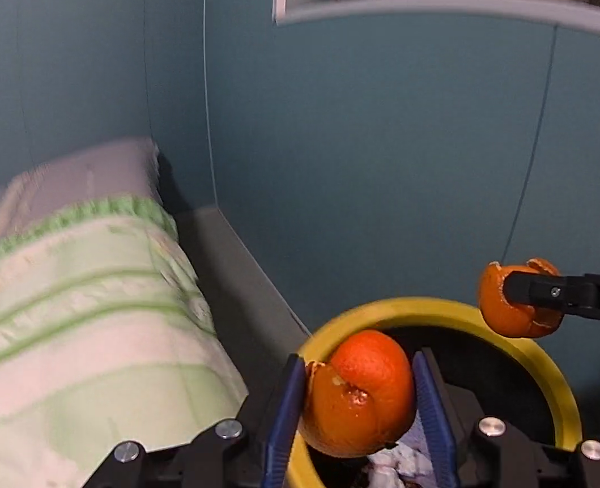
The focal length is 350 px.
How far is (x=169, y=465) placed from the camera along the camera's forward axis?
69 millimetres

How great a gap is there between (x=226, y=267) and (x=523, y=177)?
46.46 inches

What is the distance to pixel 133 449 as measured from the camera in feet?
0.221

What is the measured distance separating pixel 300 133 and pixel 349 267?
315 mm

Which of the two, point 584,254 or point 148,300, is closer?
point 584,254

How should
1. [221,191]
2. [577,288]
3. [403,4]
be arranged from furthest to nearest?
[221,191], [403,4], [577,288]

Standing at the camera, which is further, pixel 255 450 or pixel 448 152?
pixel 448 152

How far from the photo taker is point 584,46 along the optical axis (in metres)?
0.195

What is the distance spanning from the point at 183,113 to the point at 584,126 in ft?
5.079

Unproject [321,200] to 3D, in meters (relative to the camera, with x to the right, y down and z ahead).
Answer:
(0.044, -0.092, 0.736)

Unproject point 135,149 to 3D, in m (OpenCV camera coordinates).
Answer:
(-0.653, -0.374, 1.223)

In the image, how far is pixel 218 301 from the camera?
3.904 ft

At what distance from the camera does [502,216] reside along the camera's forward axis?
344 millimetres

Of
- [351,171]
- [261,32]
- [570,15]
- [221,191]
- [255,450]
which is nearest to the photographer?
[255,450]

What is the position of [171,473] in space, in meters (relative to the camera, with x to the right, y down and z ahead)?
(-0.033, 0.053, 0.066)

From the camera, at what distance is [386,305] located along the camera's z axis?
1.151ft

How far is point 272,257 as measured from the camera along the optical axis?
1.142 m

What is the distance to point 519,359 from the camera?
28.8 cm

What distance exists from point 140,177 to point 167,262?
1.783 feet

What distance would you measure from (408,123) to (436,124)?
0.172 feet

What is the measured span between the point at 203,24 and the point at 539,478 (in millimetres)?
1682

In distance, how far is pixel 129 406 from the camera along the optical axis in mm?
275

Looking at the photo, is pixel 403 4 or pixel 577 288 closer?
pixel 577 288
